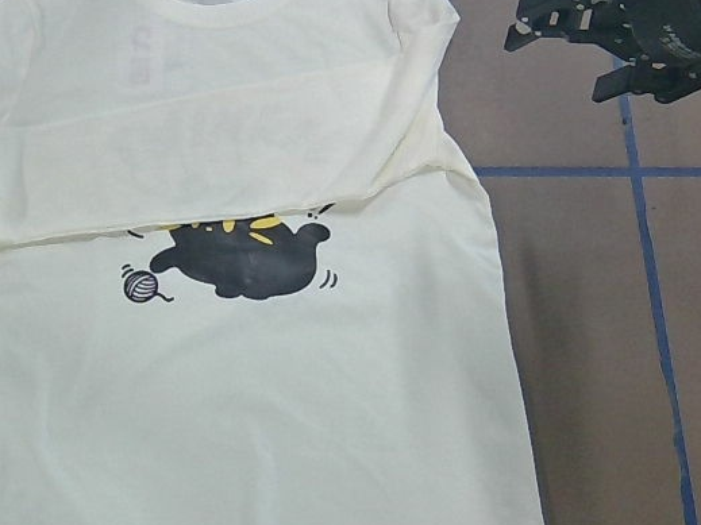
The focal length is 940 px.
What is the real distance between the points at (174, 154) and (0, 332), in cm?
23.3
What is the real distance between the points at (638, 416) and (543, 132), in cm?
28.7
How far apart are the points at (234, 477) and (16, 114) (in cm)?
40.3
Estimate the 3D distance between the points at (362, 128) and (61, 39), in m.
0.31
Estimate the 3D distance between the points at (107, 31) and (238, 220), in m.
0.24
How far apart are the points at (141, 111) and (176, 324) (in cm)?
22.1
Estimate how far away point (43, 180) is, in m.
0.89
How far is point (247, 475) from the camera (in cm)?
79.3
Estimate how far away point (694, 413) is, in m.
0.82
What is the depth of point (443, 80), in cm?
92.5
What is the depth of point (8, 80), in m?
0.92
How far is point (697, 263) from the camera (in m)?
0.87
